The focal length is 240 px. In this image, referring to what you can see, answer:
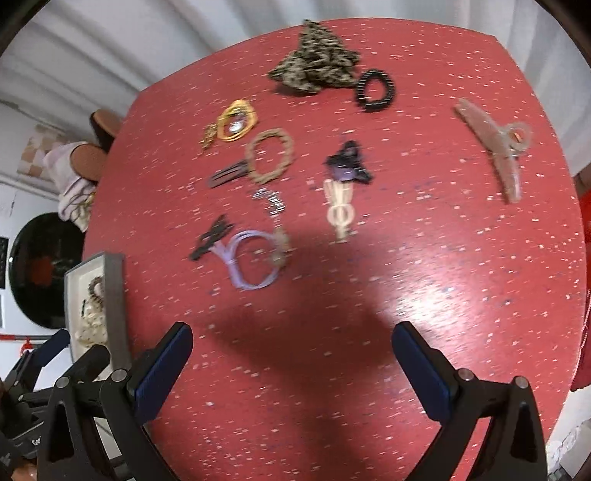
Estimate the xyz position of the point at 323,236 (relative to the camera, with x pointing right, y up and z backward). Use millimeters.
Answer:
(22, 3, -191)

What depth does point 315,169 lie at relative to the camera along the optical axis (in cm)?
20.6

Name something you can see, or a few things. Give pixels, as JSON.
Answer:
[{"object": "lilac hair tie", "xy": [249, 263]}]

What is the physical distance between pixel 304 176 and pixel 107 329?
0.30 meters

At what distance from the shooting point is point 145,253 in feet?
0.85

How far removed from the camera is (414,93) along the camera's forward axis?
192 mm

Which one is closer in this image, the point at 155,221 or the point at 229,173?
the point at 229,173

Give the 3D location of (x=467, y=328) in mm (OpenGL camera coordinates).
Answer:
(134, -65, -139)

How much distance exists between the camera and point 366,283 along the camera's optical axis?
17.3 centimetres

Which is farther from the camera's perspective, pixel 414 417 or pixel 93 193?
pixel 93 193

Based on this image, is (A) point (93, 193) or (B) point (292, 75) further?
(A) point (93, 193)

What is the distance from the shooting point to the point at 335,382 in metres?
0.16

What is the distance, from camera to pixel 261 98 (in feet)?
0.82

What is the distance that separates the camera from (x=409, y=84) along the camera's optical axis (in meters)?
0.20

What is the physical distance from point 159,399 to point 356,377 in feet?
0.47

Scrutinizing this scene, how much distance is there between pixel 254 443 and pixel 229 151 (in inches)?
12.12

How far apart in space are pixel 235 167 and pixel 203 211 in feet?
0.19

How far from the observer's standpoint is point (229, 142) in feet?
0.82
